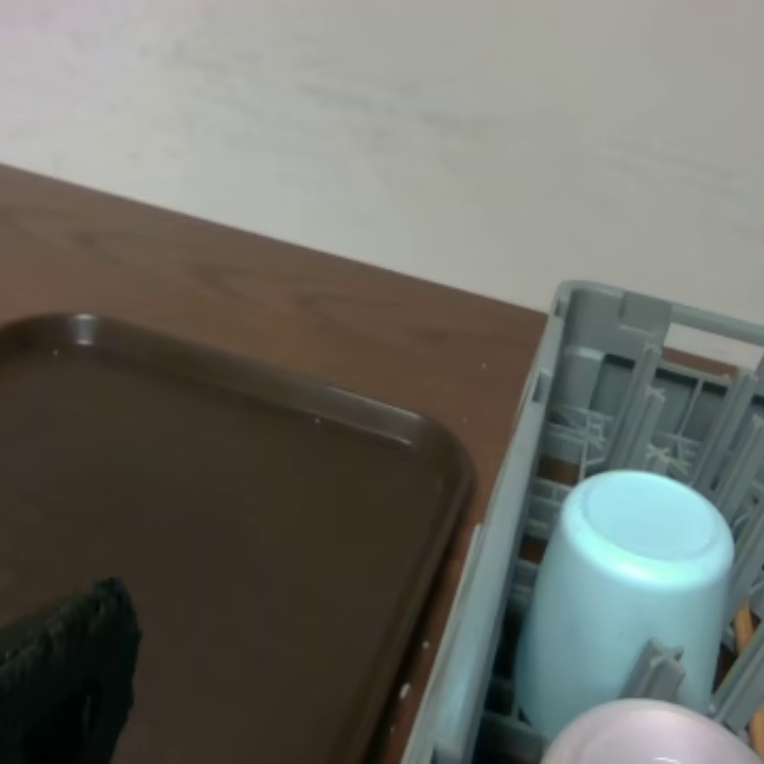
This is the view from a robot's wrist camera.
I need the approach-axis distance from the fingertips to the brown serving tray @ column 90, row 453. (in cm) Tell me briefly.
23 cm from the fingertips.
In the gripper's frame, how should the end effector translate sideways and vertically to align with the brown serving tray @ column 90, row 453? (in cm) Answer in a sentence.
The gripper should go 19 cm left and 11 cm down.
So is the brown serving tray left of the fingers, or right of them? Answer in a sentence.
It's left for the brown serving tray.
